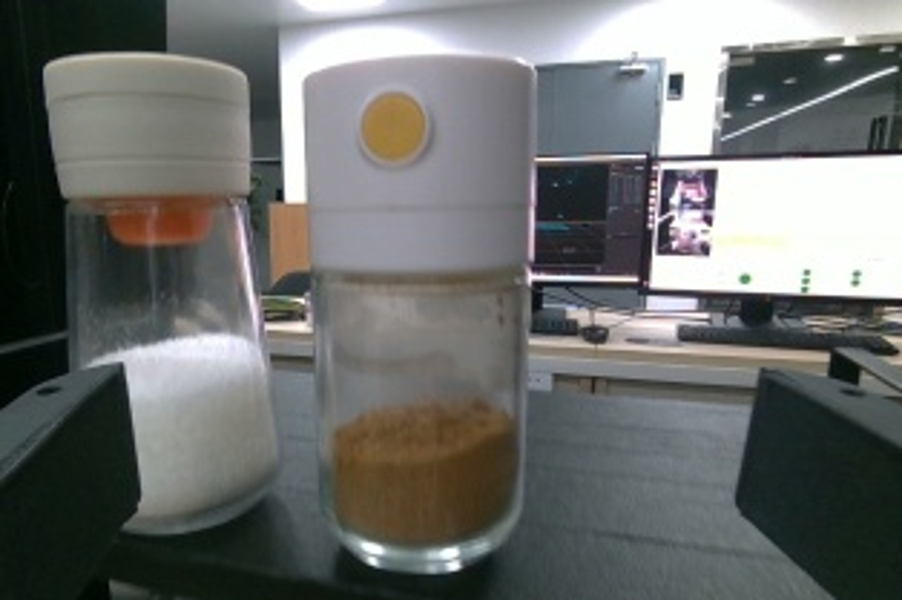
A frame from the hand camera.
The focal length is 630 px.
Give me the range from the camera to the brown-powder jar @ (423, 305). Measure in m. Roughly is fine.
0.16 m.
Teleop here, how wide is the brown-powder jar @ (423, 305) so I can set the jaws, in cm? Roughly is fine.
6 cm.
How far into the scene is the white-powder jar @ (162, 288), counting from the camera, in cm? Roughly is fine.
19 cm.
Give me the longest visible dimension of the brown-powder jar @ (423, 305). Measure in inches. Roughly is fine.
5 in.
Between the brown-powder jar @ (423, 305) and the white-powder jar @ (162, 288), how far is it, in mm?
85 mm.
